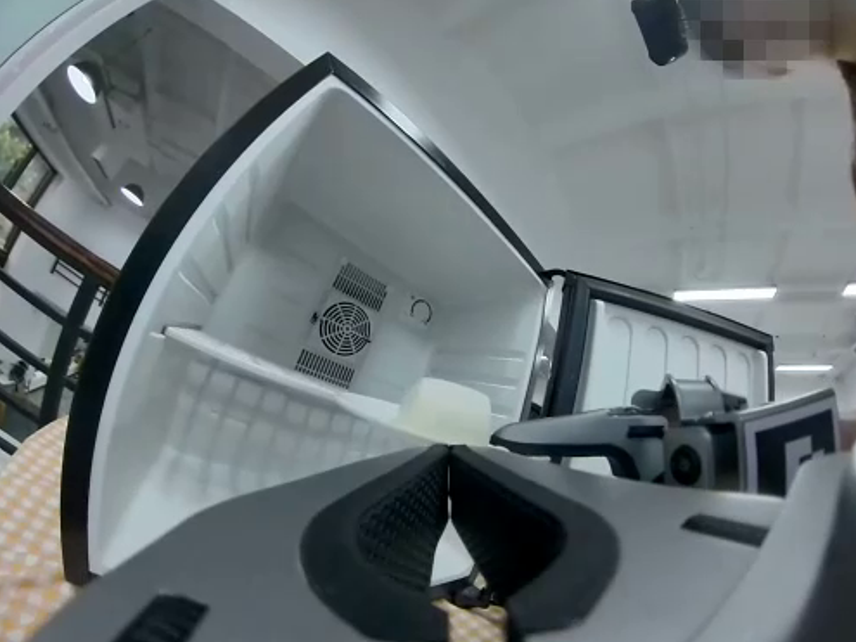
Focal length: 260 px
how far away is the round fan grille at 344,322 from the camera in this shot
38.2 cm

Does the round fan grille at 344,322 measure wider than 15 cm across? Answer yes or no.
no

